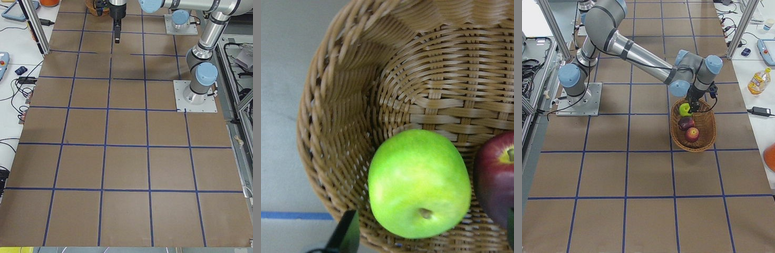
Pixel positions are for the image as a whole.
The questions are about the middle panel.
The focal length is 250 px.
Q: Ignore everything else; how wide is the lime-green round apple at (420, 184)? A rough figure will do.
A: About 77 mm
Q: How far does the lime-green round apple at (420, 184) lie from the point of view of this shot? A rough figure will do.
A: About 170 mm
